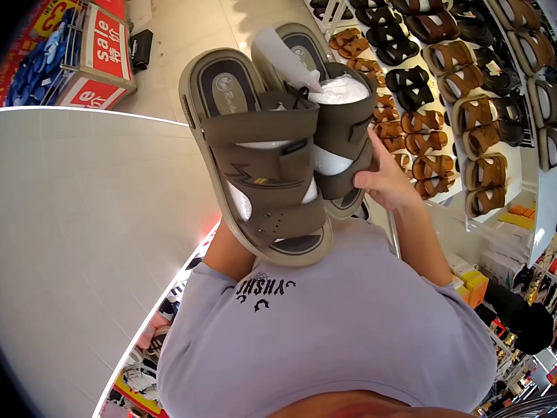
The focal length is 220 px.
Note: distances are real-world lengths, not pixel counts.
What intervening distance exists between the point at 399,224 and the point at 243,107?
0.284m

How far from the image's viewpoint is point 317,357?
0.153 m

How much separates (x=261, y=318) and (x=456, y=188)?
1.143 metres

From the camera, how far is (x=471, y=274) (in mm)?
1261

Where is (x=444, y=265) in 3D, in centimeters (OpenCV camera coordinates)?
(29.0, 10.3, 28.6)

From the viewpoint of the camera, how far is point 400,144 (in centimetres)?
124.5

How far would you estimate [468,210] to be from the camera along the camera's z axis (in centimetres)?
52.5

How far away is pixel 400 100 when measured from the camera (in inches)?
28.45

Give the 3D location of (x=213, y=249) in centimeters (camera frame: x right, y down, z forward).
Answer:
(-10.1, 6.3, 31.8)

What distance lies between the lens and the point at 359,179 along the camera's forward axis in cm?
23.4

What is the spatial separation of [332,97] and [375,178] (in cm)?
12.0

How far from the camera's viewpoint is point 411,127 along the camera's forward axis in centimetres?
76.5

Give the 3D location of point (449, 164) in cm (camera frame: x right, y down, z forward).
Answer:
(81.4, -21.2, 77.3)

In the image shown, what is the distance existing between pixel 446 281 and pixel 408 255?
0.099 meters

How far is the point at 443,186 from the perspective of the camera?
0.779 metres

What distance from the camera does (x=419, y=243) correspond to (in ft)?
0.953
